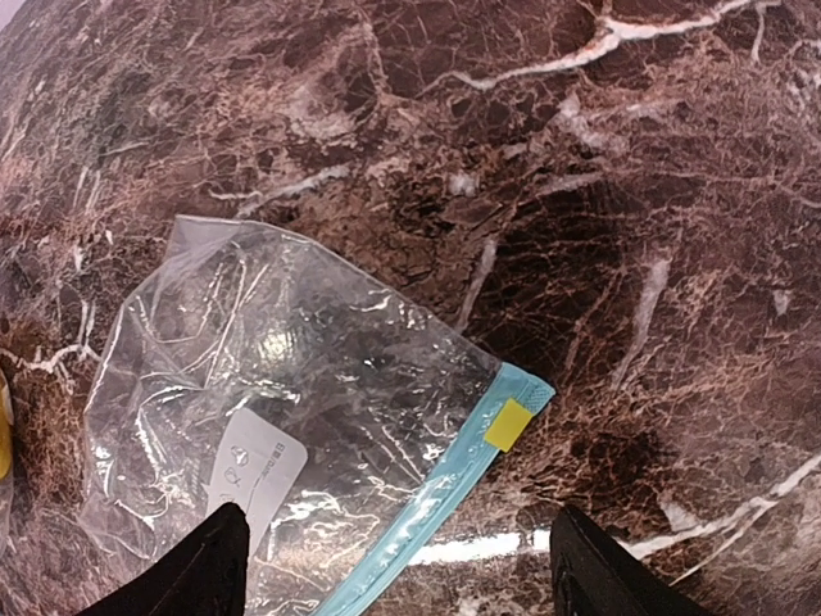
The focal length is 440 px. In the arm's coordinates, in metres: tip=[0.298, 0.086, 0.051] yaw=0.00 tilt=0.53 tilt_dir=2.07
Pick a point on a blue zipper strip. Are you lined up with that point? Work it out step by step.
Blue zipper strip: pixel (468, 456)
Where the gripper would land: (433, 477)
Error right in the picture ~ 0.011 m
Error up in the picture ~ 0.008 m
Picture right, in the arm's axes = (cos(yaw), sin(yaw)) = (cos(0.00), sin(0.00)) = (1.000, 0.000)
Picture up, in the arm's axes = (-sin(yaw), cos(yaw)) = (0.000, 1.000)
Move = error right * picture right + error up * picture up = 0.011 * (1.000, 0.000) + 0.008 * (0.000, 1.000) = (0.011, 0.008) m
Target = tip + move = (0.298, 0.086) + (0.011, 0.008) = (0.309, 0.094) m
Length of the move = sqrt(0.011**2 + 0.008**2) = 0.014 m
Lined up (within 0.02 m)? 0.014 < 0.02, so yes
